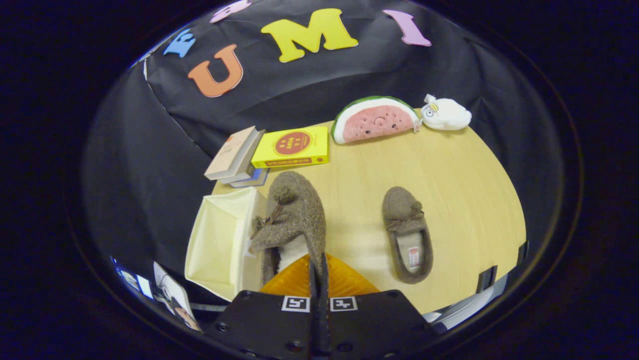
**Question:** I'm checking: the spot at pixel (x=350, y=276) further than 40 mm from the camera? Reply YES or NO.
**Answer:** YES

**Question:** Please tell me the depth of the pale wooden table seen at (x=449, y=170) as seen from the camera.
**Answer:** Somewhere near 35.5 cm.

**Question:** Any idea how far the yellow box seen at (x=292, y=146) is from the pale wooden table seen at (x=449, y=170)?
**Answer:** Close to 50.2 cm.

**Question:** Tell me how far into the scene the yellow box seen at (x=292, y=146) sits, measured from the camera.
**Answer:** Estimated at 51.9 cm.

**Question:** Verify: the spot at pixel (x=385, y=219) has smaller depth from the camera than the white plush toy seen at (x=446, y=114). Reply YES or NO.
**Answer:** YES

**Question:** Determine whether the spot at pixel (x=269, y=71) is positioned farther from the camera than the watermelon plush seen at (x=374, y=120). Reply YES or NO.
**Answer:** YES

